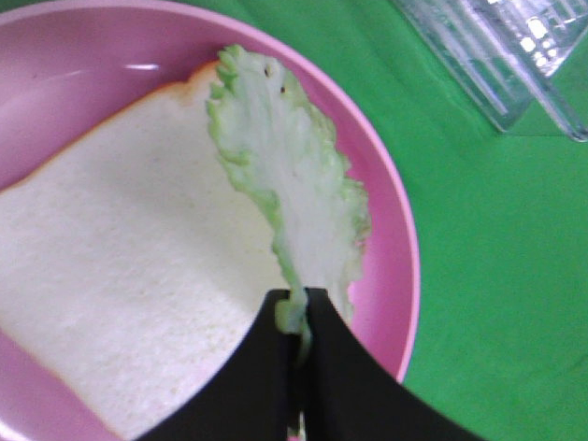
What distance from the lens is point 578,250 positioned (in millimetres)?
274

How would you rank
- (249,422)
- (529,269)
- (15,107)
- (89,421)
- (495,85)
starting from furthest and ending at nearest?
(529,269) > (495,85) > (89,421) > (15,107) > (249,422)

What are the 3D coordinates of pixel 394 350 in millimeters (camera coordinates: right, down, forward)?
(43, 55, 200)

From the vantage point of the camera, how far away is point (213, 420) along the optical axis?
6.6cm

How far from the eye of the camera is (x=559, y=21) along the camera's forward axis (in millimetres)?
256

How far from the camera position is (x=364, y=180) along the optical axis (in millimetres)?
201

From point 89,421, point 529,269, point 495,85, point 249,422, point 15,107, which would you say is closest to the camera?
point 249,422

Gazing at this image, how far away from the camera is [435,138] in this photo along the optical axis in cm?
23.5

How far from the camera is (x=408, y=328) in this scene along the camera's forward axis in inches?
7.83

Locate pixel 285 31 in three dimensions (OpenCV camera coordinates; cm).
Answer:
(-0.4, -8.5, 20.4)

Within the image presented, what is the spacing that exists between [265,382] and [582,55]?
265mm

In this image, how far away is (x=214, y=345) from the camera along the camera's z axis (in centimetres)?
17.2

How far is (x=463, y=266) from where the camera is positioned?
0.247 meters

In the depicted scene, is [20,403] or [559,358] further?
[559,358]

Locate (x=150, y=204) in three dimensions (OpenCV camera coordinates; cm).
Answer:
(-5.0, -0.6, 16.2)

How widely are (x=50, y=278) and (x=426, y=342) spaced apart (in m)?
0.179

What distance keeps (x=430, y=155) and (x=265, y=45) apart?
107 millimetres

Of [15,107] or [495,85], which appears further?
[495,85]

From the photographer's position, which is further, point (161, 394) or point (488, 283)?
point (488, 283)

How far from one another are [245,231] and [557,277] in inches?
7.80

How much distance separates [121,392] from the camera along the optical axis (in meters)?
0.162

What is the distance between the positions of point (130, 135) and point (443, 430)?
13.6 cm
